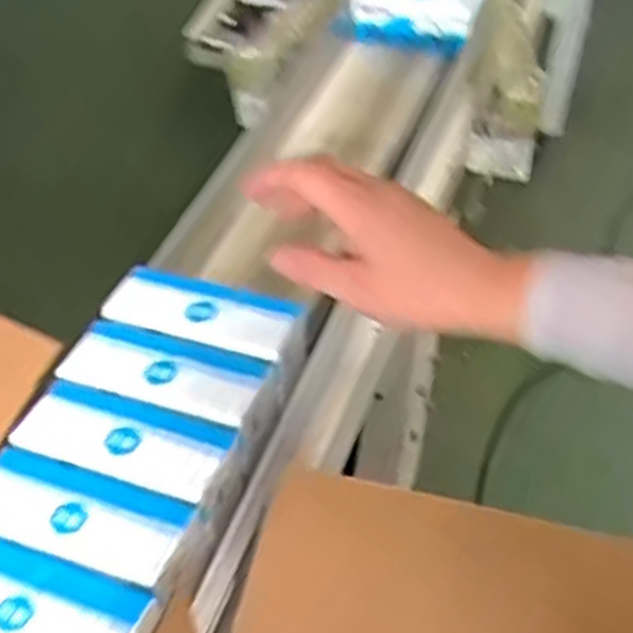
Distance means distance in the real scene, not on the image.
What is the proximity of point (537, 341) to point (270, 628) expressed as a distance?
22.8 cm

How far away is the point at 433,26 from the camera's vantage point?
3.128 feet

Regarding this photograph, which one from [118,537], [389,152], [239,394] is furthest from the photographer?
[389,152]

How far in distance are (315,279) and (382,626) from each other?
8.48 inches

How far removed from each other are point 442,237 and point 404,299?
0.129 feet

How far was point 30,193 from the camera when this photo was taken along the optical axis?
7.283 ft

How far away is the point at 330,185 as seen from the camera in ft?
1.598

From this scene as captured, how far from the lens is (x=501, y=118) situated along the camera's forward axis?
917 mm

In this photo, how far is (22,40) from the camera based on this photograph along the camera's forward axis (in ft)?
6.520

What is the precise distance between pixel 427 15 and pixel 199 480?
598mm

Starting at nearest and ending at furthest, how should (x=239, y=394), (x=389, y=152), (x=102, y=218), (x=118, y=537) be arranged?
(x=118, y=537)
(x=239, y=394)
(x=389, y=152)
(x=102, y=218)

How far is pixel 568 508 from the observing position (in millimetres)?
1759

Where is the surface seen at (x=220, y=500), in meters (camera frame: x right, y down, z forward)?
(-0.063, 0.121, 0.598)

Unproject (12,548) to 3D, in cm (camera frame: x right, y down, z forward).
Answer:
(-18.1, 13.8, 54.4)

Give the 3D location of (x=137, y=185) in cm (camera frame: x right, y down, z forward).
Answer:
(-42.1, -30.9, 215.2)

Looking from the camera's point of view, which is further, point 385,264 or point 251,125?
point 251,125

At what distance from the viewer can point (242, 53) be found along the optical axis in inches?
37.64

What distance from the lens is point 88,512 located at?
55.3 centimetres

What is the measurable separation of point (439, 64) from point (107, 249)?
1490 mm

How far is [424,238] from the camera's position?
485mm

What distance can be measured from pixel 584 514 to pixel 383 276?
142.2cm

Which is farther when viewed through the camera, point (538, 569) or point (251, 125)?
point (251, 125)

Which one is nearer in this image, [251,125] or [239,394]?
[239,394]
